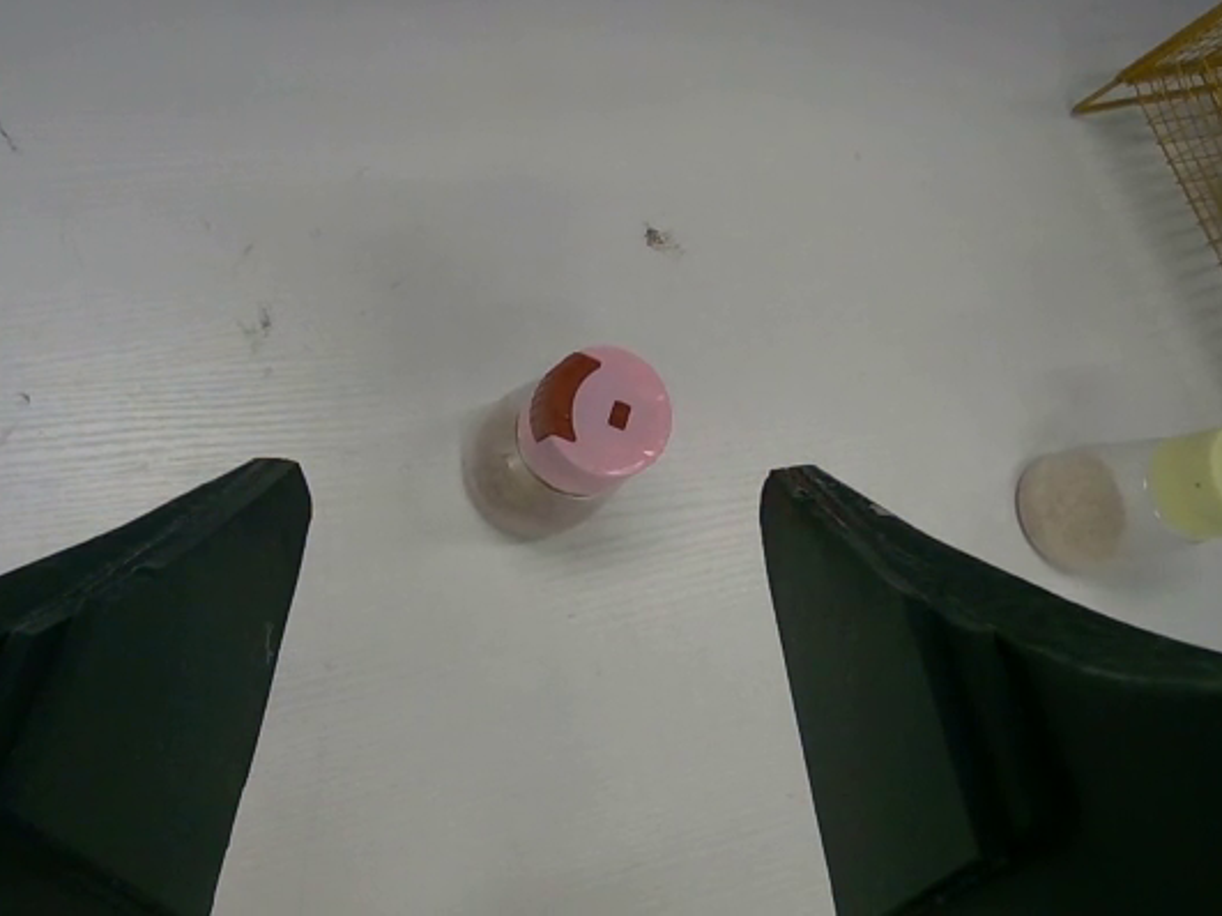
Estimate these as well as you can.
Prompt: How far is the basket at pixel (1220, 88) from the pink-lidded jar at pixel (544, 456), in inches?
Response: About 23.2 in apart.

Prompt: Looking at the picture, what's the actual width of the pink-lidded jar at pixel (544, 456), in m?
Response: That'd be about 0.046 m.

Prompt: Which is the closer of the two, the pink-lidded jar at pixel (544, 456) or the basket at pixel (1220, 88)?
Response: That would be the pink-lidded jar.

